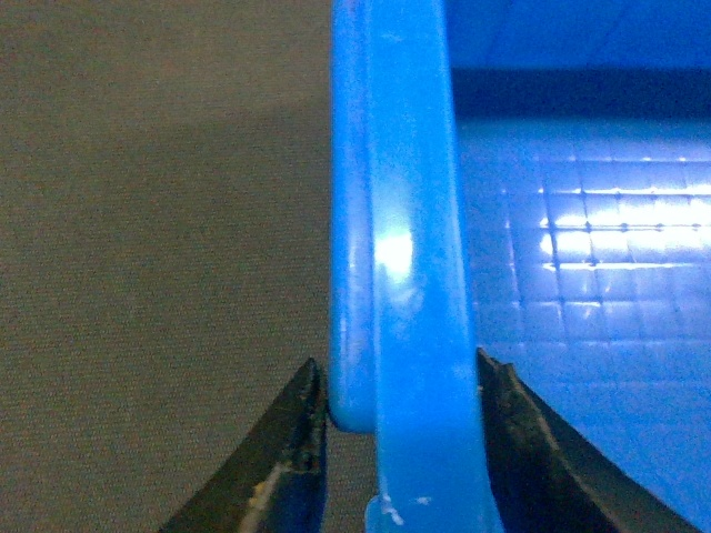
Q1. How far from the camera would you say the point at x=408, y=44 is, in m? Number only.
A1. 0.081

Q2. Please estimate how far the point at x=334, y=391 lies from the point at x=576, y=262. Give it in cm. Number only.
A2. 20.3

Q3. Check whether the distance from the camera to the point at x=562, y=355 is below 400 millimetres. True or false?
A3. true

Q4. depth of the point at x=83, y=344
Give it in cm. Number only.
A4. 22.2

